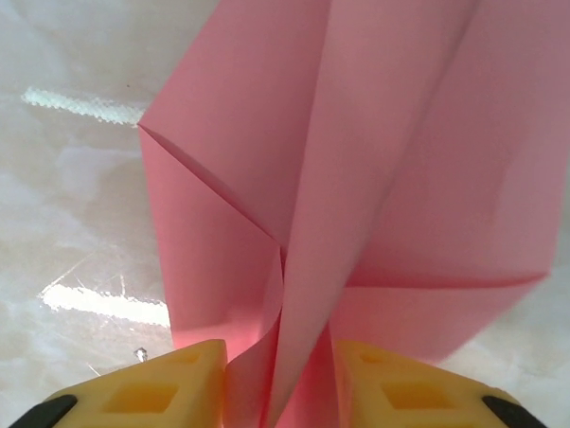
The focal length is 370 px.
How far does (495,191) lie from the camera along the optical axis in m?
0.096

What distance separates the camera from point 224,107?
8.7 centimetres

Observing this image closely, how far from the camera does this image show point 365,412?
0.061 m

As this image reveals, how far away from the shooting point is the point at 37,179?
94 millimetres

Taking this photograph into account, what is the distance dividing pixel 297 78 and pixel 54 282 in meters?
0.086

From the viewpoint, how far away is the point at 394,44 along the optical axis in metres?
0.086

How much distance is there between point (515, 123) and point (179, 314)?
0.101m

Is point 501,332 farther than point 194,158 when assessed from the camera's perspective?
Yes

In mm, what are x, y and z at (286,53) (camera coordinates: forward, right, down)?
(85, 0, -37)

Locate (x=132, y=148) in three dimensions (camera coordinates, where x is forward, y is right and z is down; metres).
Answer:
(0.092, -0.038, -0.016)

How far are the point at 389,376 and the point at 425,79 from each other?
67 mm

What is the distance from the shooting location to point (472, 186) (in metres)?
0.095

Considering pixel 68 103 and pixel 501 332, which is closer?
pixel 68 103

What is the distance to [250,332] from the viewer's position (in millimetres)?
103

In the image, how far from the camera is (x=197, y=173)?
91 mm

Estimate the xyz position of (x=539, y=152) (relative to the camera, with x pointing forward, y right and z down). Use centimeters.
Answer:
(9.4, 6.4, -1.5)

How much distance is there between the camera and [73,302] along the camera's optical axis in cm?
10.4

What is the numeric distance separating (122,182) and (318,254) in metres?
0.054

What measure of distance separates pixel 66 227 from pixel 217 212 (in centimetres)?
4.1

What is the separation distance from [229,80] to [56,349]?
0.303 feet

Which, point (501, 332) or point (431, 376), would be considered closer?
point (431, 376)
